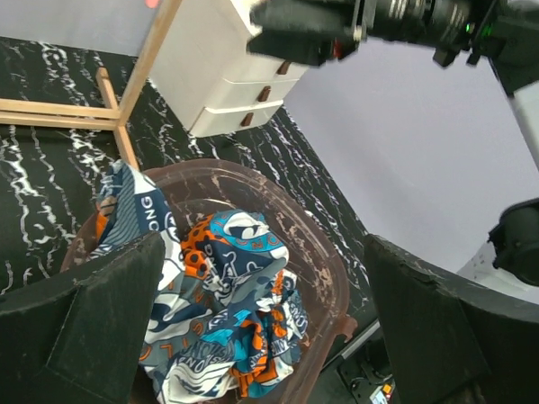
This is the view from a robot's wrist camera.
With respect to the gripper, is the fabric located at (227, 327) located on the left or on the right? Return JSON.

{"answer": "left"}

By how much should the gripper move forward to bring its tips level with the fabric? (in mm) Return JSON.

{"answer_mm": 54}

